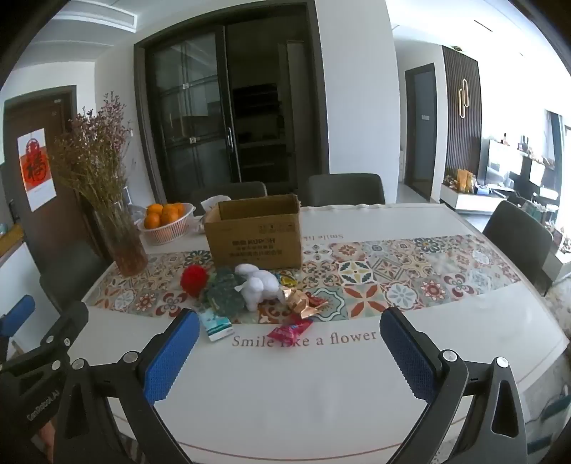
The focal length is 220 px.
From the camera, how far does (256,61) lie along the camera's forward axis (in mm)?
1341

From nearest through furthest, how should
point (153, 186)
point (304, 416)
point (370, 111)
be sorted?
point (304, 416) → point (370, 111) → point (153, 186)

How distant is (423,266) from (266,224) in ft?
1.414

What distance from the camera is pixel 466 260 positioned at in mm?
511

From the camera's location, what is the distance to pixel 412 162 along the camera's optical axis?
10.762ft

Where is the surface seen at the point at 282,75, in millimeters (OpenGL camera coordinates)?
(-50, 1404, -1415)

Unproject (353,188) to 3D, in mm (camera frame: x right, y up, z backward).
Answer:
(292, 260, -948)

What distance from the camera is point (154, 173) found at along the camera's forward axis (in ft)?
5.384

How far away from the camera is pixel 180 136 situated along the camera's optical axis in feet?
5.148

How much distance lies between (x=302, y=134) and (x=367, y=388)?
5.982ft

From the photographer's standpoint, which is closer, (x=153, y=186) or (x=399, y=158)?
(x=399, y=158)

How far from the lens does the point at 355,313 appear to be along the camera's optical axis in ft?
1.391

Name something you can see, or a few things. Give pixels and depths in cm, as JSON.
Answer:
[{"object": "green plush", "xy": [225, 296], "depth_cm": 43.8}, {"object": "white plush rabbit", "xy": [258, 283], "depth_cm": 44.1}, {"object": "open cardboard box", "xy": [255, 237], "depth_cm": 51.2}, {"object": "tissue pack", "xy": [215, 326], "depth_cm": 38.9}, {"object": "red pom-pom", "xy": [194, 280], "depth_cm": 46.5}]

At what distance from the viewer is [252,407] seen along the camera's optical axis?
0.275 meters

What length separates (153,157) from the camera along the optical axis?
5.246ft

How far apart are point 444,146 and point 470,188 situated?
0.638 m

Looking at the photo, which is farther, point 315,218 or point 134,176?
point 134,176

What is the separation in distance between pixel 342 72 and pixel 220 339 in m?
1.740
